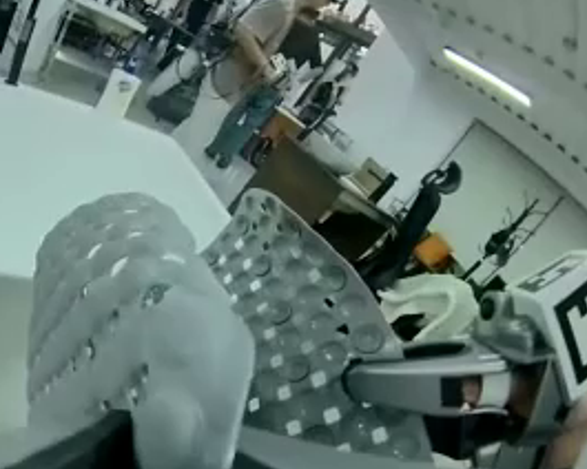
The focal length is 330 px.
**Point (357, 107) is how far from the camera? Reply in plain English.**
Somewhere near 6.30 metres.

**Who is nearer to the camera, point (441, 244) or point (25, 16)? Reply in plain English.**
The closer one is point (25, 16).

**Estimate the camera's range to point (399, 315). Reply in plain English.**
About 1.69 metres.

